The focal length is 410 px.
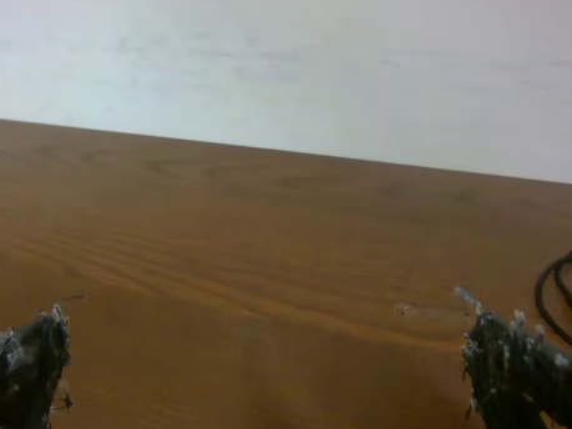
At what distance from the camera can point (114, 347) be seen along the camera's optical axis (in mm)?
301

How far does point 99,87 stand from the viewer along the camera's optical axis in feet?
2.149

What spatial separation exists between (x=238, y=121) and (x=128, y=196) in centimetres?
22.0

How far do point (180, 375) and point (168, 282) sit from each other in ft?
0.339

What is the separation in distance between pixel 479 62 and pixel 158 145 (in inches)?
18.50

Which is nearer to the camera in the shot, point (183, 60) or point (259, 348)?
point (259, 348)

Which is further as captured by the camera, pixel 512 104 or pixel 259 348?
pixel 512 104

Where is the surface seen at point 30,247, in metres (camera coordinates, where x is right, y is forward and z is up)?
(-0.266, 0.401, -0.035)

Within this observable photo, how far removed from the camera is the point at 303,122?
0.610 metres

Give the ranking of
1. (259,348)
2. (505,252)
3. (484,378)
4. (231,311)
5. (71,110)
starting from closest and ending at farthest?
(484,378) < (259,348) < (231,311) < (505,252) < (71,110)

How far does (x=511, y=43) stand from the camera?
50.6 cm

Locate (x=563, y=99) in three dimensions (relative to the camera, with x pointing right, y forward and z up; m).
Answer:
(0.345, 0.525, 0.144)

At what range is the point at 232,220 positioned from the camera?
1.512 feet

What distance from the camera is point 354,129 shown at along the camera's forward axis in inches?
23.56

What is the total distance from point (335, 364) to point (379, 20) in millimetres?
430

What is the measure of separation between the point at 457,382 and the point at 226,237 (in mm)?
249

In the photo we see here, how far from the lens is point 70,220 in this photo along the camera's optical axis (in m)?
0.447

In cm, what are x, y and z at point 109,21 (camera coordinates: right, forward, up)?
(-27.2, 59.5, 29.5)

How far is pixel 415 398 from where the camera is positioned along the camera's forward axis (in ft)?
0.917

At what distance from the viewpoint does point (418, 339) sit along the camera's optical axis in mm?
324

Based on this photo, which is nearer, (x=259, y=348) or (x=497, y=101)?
(x=259, y=348)

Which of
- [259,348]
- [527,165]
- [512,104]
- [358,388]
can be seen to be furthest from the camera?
[527,165]

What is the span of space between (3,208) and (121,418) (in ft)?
1.130
